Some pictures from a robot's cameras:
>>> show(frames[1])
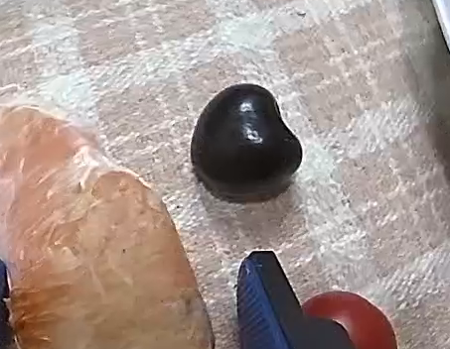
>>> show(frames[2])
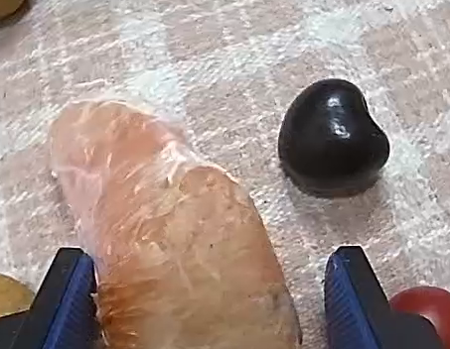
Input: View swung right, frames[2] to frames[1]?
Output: yes
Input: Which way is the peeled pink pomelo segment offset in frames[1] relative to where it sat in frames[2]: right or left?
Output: left
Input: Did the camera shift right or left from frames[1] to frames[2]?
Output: left
